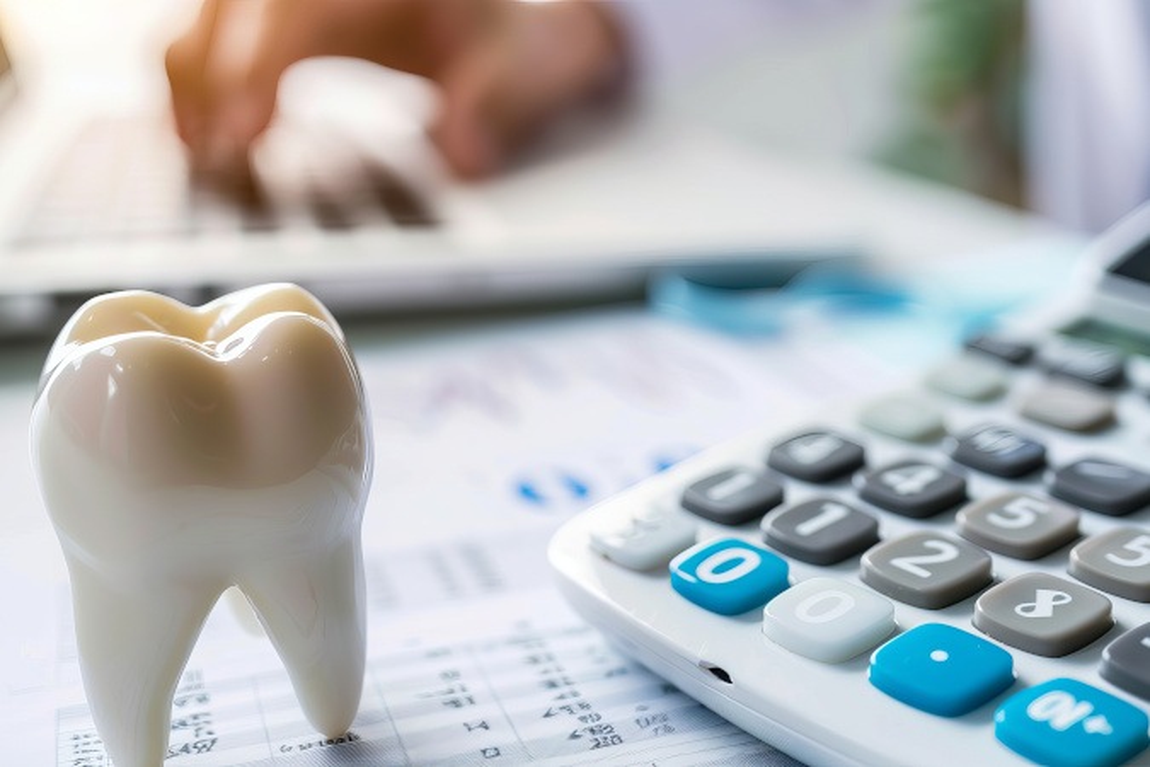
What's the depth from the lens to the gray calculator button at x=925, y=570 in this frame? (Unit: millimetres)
About 258 mm.
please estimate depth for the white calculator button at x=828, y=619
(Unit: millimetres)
About 248 mm.
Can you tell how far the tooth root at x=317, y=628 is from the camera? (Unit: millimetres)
About 236 mm.
